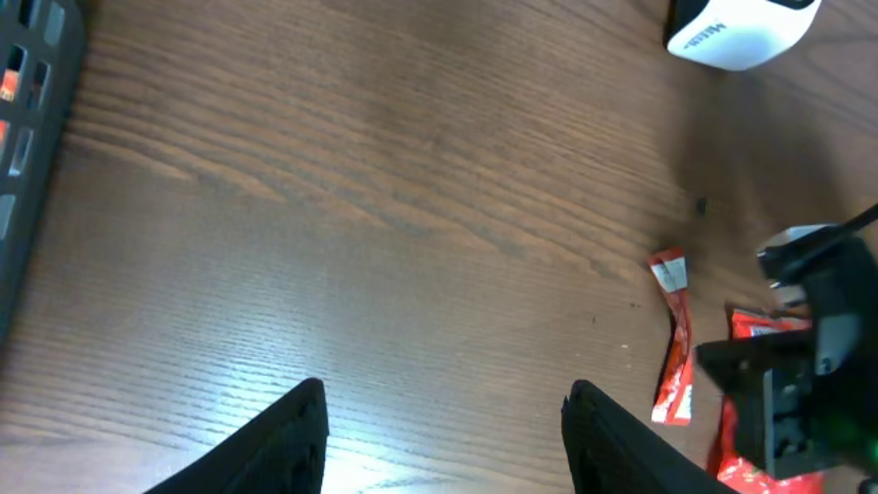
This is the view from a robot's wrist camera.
[request] Would a gripper nudging the red packet at <672, 409> straight to the image's vertical midline push it left or right?
[reply] left
[request] If the camera pans steadily, which direction, left or right, makes the red packet at <672, 409> drop out of view soonest?
[reply] left
